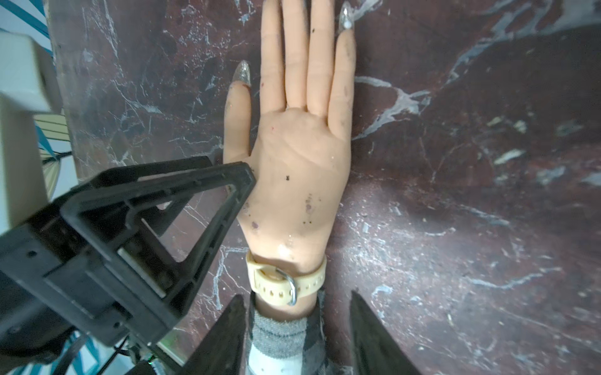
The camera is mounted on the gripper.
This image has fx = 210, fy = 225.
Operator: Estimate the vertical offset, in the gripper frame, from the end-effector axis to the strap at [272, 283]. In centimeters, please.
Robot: Down: 2.2 centimeters.
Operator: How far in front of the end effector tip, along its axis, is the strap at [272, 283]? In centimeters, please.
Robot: Roughly 2.9 centimeters.
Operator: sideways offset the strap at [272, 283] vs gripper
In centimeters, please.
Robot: Left: 1.5 centimeters.
